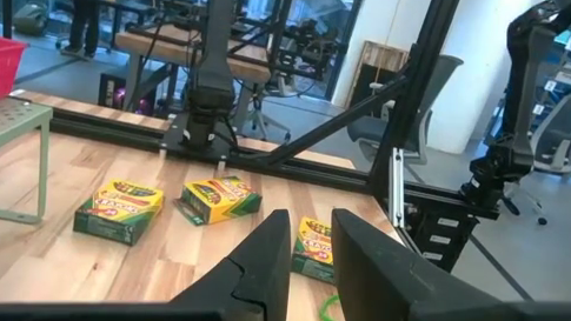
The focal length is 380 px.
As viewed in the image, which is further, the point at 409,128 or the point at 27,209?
the point at 409,128

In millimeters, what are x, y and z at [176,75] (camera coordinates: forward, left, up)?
(2752, 795, 616)

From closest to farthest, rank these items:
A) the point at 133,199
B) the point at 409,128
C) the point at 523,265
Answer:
the point at 133,199, the point at 409,128, the point at 523,265

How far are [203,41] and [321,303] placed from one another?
467 mm

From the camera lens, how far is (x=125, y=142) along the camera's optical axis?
0.683 meters

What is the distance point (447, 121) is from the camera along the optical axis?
395.3 cm

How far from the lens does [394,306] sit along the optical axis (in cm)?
6.4

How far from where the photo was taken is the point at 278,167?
73.2 cm

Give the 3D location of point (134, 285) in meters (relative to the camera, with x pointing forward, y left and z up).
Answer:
(0.387, 0.154, -0.127)

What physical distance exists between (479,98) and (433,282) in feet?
14.179

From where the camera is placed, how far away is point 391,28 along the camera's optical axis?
422.7cm

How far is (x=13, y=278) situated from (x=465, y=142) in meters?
4.257

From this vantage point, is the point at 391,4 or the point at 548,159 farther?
the point at 391,4

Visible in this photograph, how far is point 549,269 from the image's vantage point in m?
2.565

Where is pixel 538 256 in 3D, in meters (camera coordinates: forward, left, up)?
(2.692, -1.781, -0.679)

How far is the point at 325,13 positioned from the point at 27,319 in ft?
14.750

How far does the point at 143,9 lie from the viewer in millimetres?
3544

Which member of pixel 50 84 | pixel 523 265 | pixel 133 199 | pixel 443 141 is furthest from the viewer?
pixel 443 141

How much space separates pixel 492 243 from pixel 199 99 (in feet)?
8.868

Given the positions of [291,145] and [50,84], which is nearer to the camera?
[291,145]

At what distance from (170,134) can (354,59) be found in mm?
3919

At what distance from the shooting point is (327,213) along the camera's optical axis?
646 mm

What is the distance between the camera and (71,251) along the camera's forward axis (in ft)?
1.335
